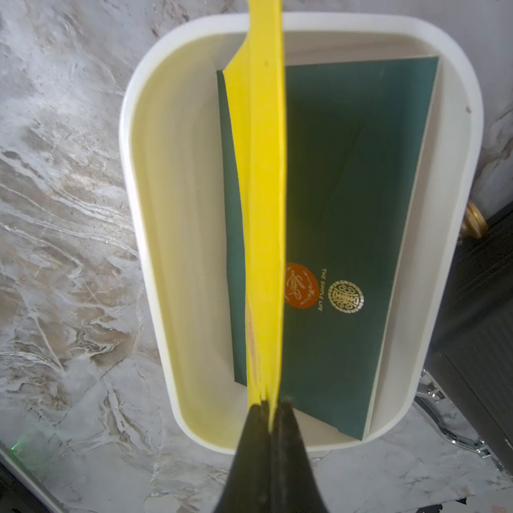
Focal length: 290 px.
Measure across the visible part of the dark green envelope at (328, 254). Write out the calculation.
Real size ≈ 20.9 cm
Endpoints: (301, 411), (362, 62)
Size in pixels = √((362 − 301)² + (411 − 62)²) = 354 px
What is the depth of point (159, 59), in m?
0.112
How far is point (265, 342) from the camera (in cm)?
8.5
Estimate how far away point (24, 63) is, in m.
0.163
